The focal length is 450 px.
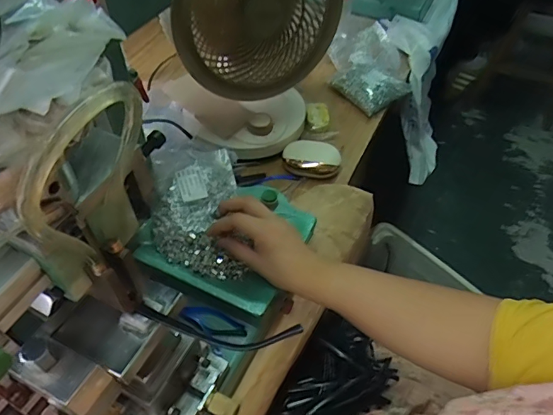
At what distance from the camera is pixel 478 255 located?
5.059 feet

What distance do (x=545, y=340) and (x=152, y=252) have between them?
0.389m

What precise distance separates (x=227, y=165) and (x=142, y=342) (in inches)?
11.95

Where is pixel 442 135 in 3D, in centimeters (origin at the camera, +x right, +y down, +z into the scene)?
(76.3, -33.0, 206.7)

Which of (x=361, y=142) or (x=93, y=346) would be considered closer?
(x=93, y=346)

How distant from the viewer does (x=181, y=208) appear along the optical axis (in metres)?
0.531

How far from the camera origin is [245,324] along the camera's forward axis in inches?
19.16

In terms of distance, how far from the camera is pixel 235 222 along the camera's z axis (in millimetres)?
464

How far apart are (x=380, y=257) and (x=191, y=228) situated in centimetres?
78.5

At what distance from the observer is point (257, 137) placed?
0.679 metres

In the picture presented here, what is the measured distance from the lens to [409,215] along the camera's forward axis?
1602mm

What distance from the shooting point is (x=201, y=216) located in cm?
52.7

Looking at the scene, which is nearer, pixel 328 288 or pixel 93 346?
pixel 93 346

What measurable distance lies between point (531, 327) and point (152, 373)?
311 mm

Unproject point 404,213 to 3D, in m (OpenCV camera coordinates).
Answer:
(0.453, 0.020, 1.601)

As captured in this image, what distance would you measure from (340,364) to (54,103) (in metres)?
0.524

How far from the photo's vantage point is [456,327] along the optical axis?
431mm

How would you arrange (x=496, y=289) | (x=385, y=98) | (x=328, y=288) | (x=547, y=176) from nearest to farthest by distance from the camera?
(x=328, y=288)
(x=385, y=98)
(x=496, y=289)
(x=547, y=176)

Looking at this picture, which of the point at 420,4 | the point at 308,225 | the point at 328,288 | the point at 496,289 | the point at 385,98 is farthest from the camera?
the point at 496,289

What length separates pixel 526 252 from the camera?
5.072ft

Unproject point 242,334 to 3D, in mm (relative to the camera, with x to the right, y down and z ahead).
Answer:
(-36, 136, 483)

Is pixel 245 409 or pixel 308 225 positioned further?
pixel 308 225

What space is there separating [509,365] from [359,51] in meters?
0.669
